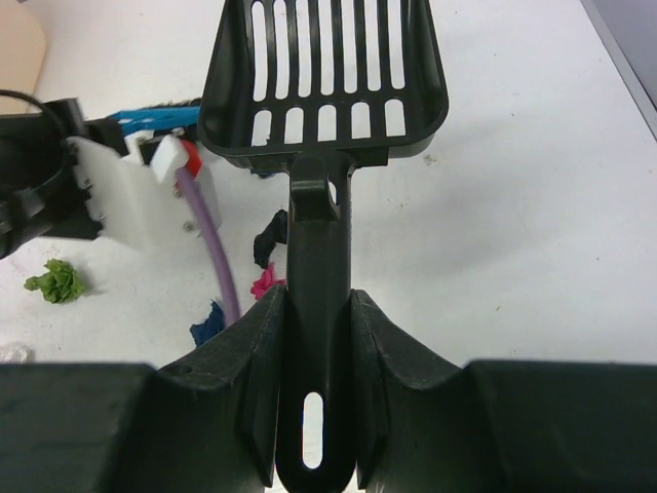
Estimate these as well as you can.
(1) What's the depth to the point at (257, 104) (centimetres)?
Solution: 19.1 cm
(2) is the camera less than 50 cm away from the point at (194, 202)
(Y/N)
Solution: Y
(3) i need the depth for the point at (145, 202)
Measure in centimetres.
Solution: 20.0 cm
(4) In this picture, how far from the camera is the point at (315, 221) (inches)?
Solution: 5.3 in
